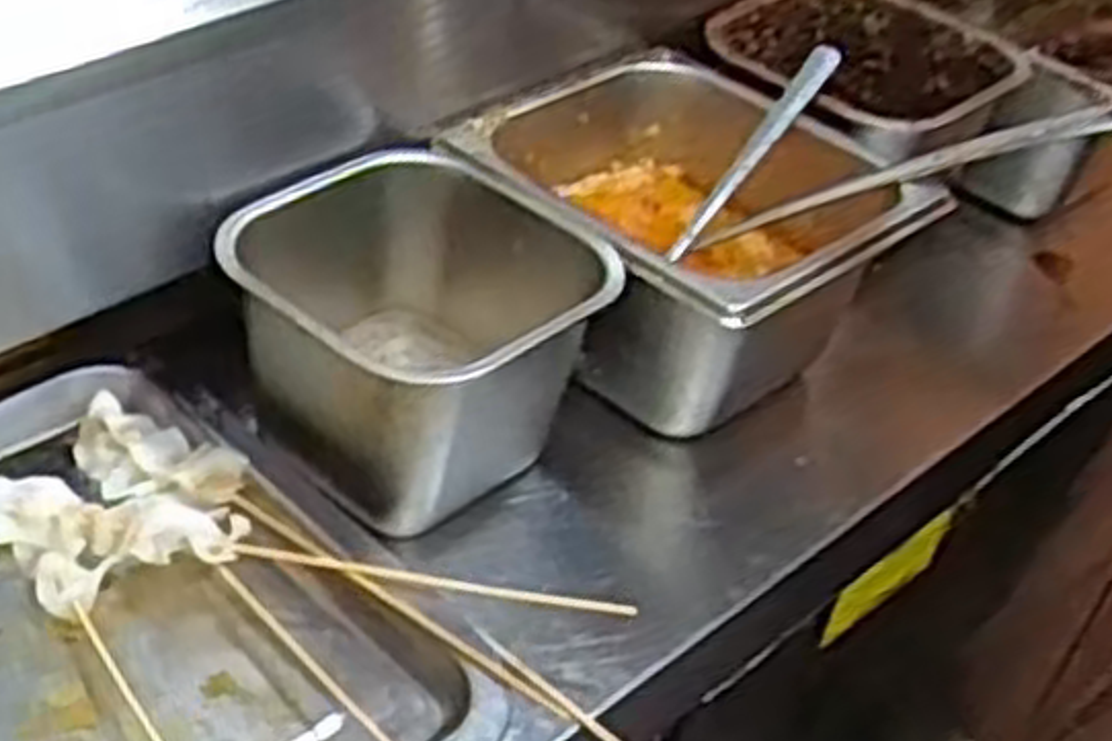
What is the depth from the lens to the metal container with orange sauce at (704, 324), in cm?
68.1
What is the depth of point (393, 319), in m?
0.571
